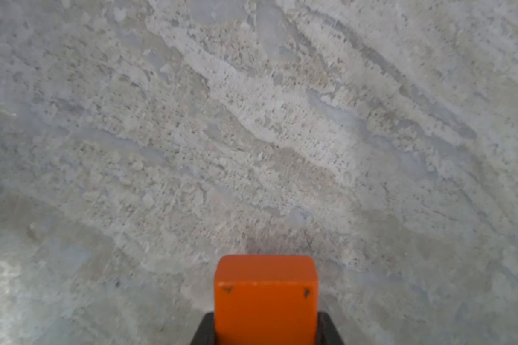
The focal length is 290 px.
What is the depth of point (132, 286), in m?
0.101
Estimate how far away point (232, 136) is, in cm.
11.0
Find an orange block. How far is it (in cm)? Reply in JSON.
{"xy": [265, 287], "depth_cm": 8.0}
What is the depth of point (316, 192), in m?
0.116
